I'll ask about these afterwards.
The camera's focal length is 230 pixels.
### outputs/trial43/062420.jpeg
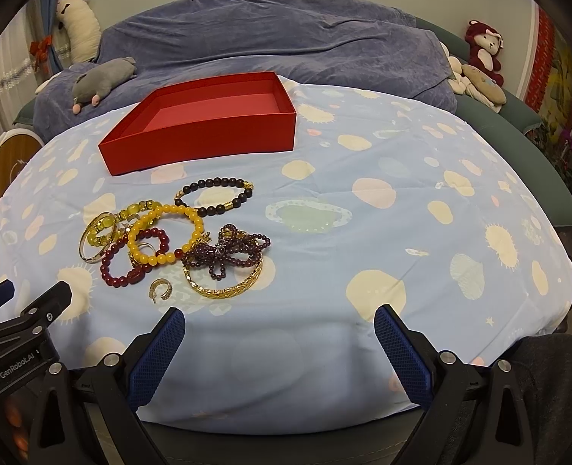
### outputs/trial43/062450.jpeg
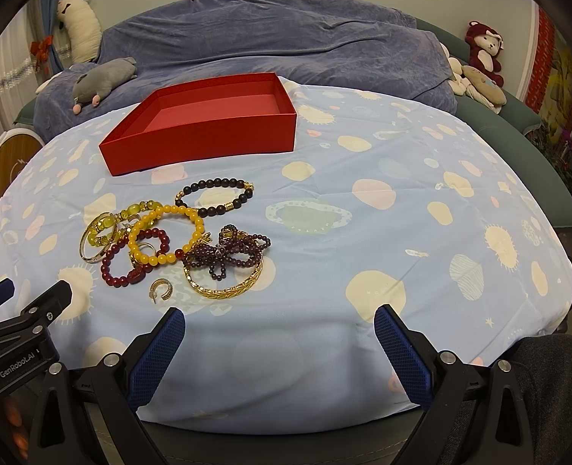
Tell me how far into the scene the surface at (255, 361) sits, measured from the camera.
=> around 124 millimetres
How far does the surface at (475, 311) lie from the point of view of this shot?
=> around 142 millimetres
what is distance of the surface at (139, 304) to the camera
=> around 142 millimetres
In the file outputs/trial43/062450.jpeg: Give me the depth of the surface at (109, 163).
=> around 224 millimetres
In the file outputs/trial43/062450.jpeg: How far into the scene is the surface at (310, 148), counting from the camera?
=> around 273 millimetres
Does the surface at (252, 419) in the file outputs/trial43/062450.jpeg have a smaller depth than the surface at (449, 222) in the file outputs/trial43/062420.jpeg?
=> yes
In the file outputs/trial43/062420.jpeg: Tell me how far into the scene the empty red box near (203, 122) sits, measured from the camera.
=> around 213 millimetres
